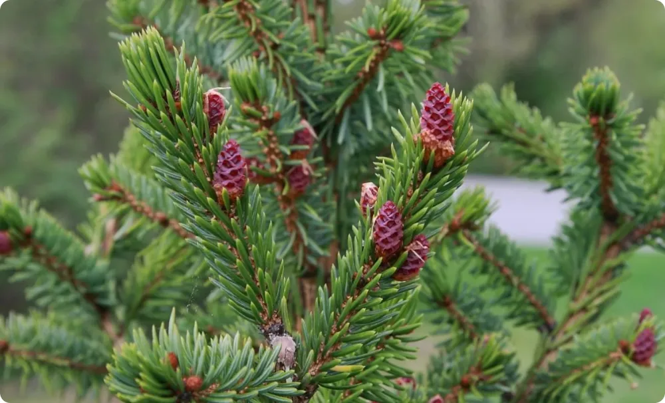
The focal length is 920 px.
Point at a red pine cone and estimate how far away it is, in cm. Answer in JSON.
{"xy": [231, 171], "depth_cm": 27.0}
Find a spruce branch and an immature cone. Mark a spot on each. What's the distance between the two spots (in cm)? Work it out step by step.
Spruce branch: at (208, 183), depth ≈ 27.2 cm
Immature cone: at (437, 125), depth ≈ 26.6 cm
Gap in the image plane ≈ 6.9 cm
Depth gap = 27.2 - 26.6 = 0.6 cm
Distance = sqrt(gap in the image plane^2 + depth gap^2) = sqrt(6.9^2 + 0.6^2) = 6.9 cm
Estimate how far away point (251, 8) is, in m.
0.37
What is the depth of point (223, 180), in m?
0.27
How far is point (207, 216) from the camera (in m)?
0.28
